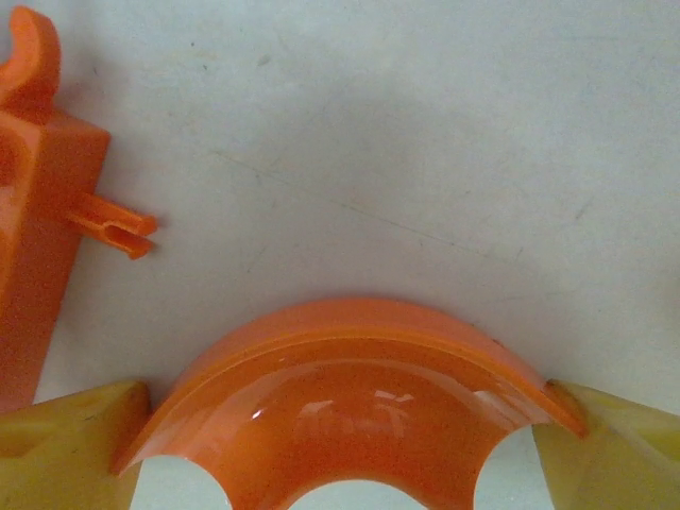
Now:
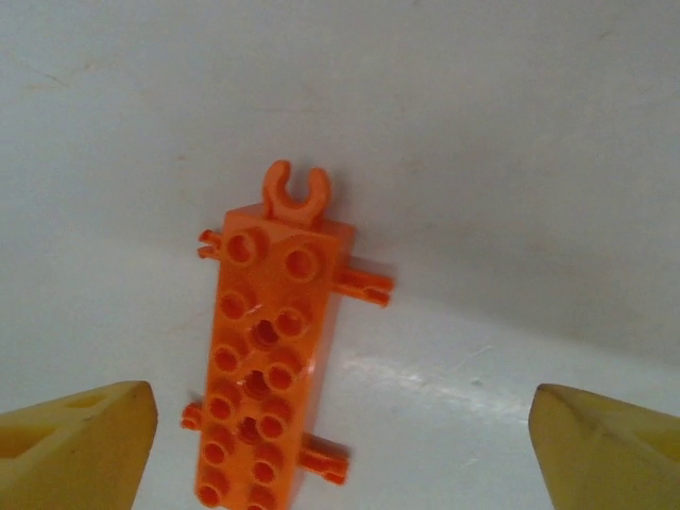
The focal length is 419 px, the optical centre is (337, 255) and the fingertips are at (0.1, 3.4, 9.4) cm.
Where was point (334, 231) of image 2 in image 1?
[64, 127]
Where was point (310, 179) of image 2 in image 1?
[13, 22]
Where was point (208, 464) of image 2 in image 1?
out of view
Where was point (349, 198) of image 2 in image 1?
[106, 88]
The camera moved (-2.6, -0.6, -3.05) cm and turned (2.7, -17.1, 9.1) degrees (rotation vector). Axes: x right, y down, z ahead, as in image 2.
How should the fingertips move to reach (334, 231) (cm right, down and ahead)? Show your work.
Same point in image 1: (64, 127)
Lens distortion: small
Corrected for the turn = (64, 127) rotated by (-2.7, 17.1, -9.1) degrees = (206, 193)
Parallax in x = 206 - 334 = -128 px
Pixels from centre = 206 - 337 = -131 px
Depth = (focal length × move right - pixels from centre × move ahead) / parallax = (419 × (-2.6) - (-131) × (-3.05)) / (-128) = (-1089.4 - 399.55) / (-128) = -1488.95 / (-128) = 11.6 cm
Right of the camera = (x - centre x) × depth / focal length = (334 - 337) × 11.6 / 419 = -0.1 cm
Down from the camera = (y - centre y) × depth / focal length = (231 - 255) × 11.6 / 419 = -0.7 cm
From the fingertips = (right, down, depth) - fingertips = (-0.1, -0.7, 11.6) - (0.1, 3.4, 9.4) = (-0.2, -4.1, 2.2) cm
Is that point where the fingertips would close? no
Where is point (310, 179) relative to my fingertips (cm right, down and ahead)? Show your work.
Same point in image 1: (13, 22)
Lens distortion: small
Corrected for the turn = (13, 22) rotated by (-2.7, 17.1, -9.1) degrees = (159, 117)
Parallax in x = 159 - 310 = -151 px
Pixels from centre = 159 - 337 = -178 px
Depth = (focal length × move right - pixels from centre × move ahead) / parallax = (419 × (-2.6) - (-178) × (-3.05)) / (-151) = (-1089.4 - 542.9) / (-151) = -1632.3 / (-151) = 10.8 cm
Right of the camera = (x - centre x) × depth / focal length = (310 - 337) × 10.8 / 419 = -0.7 cm
Down from the camera = (y - centre y) × depth / focal length = (179 - 255) × 10.8 / 419 = -2.0 cm
From the fingertips = (right, down, depth) - fingertips = (-0.7, -2.0, 10.8) - (0.1, 3.4, 9.4) = (-0.8, -5.4, 1.4) cm
Is that point where the fingertips would close? no
